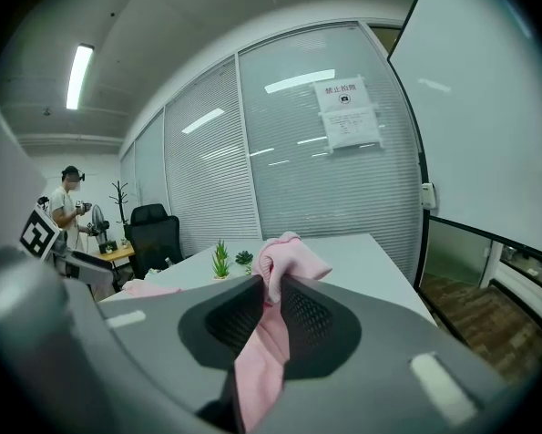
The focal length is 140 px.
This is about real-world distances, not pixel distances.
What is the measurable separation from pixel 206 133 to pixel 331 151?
39.54 inches

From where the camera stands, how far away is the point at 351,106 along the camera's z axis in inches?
23.37

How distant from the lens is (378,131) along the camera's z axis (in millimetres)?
576

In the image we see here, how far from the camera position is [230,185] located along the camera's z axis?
998 mm

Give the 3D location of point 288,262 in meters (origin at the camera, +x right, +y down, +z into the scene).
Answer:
(0.014, 0.037, 0.111)

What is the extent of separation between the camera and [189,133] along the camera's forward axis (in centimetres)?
107.2

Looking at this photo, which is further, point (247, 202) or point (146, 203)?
point (146, 203)

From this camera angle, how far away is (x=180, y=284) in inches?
18.42

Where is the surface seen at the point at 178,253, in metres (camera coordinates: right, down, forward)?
(-0.902, 0.357, 1.186)

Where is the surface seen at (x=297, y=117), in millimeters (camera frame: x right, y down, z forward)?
(164, -625, 735)

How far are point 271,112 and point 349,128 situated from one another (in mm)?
514

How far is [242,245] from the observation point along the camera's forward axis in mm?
882

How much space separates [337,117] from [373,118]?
0.212 meters

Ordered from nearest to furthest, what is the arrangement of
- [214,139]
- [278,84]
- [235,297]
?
[235,297] < [278,84] < [214,139]

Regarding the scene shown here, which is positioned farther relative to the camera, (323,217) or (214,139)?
(214,139)

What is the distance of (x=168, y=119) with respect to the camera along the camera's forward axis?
118.5 centimetres

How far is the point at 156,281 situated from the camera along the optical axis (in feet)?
1.616

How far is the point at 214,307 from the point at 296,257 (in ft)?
0.245

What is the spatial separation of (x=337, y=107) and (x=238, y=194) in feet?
2.869

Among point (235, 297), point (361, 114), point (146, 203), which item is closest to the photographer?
point (235, 297)

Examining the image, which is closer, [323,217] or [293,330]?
[293,330]

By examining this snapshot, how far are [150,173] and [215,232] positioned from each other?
1.385 meters

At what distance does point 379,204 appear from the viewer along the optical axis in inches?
26.48
